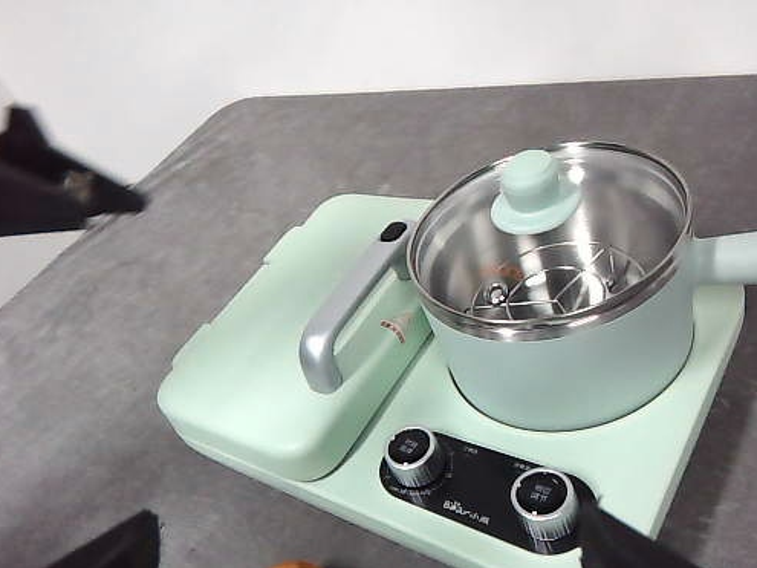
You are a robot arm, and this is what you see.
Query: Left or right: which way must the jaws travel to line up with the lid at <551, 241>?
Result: right
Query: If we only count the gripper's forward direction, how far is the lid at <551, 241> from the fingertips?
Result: 280 mm
